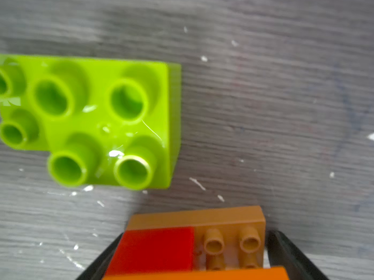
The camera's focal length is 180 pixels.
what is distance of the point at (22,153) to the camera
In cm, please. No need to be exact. Approx. 9cm
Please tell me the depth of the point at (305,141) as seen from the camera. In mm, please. Approx. 68mm
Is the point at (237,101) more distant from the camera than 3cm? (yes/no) Yes
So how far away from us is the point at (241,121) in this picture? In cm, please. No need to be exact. Approx. 7cm
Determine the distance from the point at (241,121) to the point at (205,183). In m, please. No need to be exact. Approx. 0.03m
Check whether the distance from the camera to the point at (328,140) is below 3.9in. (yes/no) Yes
